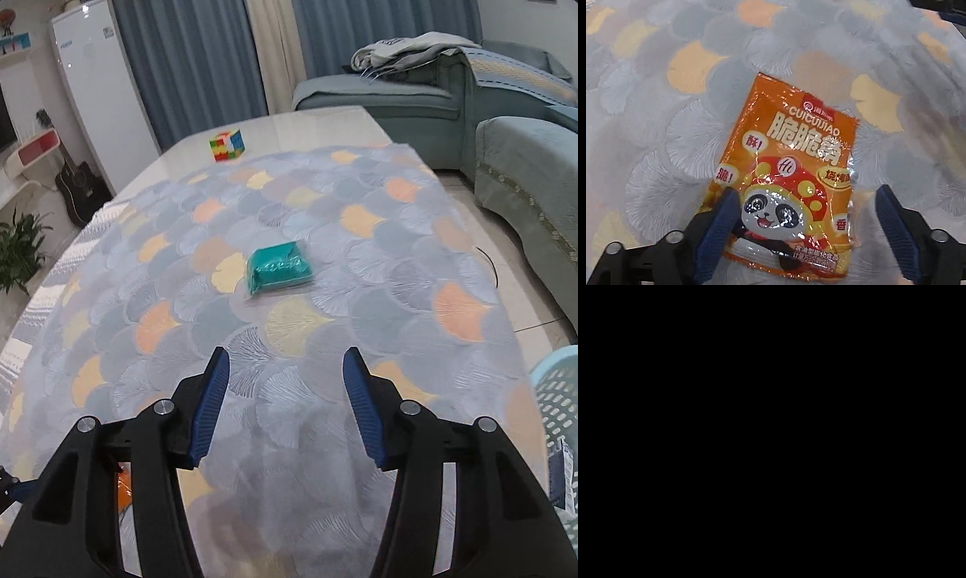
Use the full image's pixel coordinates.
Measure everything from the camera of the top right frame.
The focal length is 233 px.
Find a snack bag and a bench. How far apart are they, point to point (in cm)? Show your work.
Snack bag: at (788, 180), depth ≈ 12.7 cm
Bench: at (658, 33), depth ≈ 17.2 cm
Gap in the image plane ≈ 17.8 cm
Depth gap = 17.2 − 12.7 = 4.5 cm
Total distance = √(gap in the image plane² + depth gap²) = √(17.8² + 4.5²) = 18.4 cm
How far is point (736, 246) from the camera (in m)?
0.106
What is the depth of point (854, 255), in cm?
11.8
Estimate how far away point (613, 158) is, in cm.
11.3
